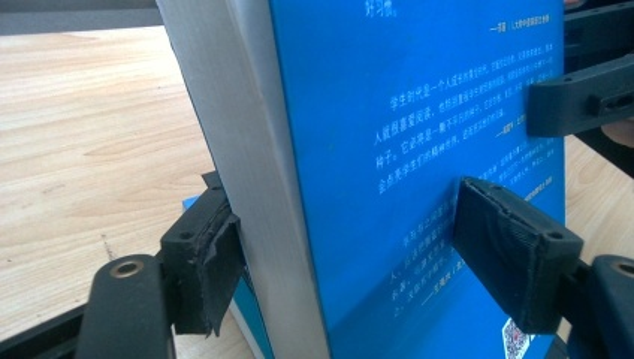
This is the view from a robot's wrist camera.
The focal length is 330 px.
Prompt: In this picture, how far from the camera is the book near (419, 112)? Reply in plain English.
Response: The book near (419, 112) sits 10.4cm from the camera.

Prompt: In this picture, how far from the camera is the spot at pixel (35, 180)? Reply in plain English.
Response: The spot at pixel (35, 180) sits 24.6cm from the camera.

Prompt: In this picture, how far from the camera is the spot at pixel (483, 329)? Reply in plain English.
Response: The spot at pixel (483, 329) sits 13.2cm from the camera.

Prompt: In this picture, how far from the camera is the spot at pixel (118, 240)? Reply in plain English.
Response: The spot at pixel (118, 240) sits 23.5cm from the camera.

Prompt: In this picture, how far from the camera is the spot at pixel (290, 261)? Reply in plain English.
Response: The spot at pixel (290, 261) sits 7.1cm from the camera.

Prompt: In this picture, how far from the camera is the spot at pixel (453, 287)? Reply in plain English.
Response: The spot at pixel (453, 287) sits 10.5cm from the camera.

